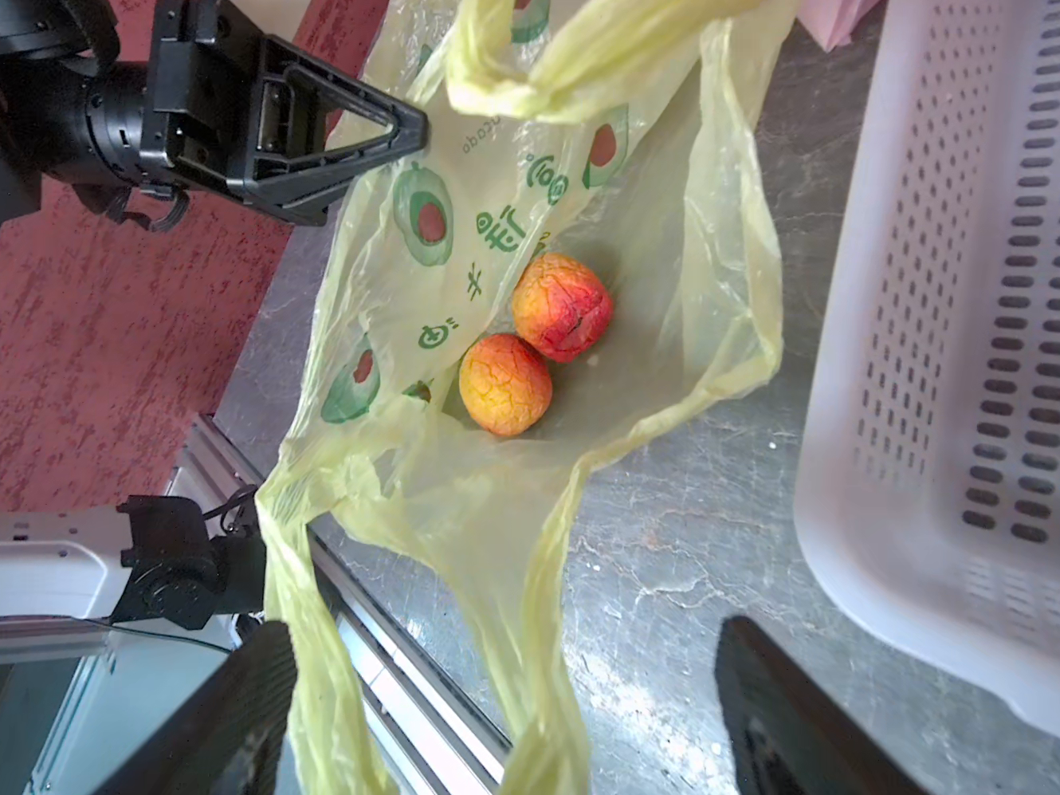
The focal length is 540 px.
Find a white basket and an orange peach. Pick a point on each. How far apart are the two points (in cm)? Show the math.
White basket: at (1033, 483), depth: about 23.2 cm
Orange peach: at (501, 380), depth: about 35.5 cm
Gap in the image plane: about 23.1 cm
Depth gap = 35.5 - 23.2 = 12.3 cm
Distance = sqrt(gap in the image plane^2 + depth gap^2) = sqrt(23.1^2 + 12.3^2) = 26.2 cm
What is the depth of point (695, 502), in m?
0.315
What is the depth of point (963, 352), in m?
0.254
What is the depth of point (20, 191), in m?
0.246
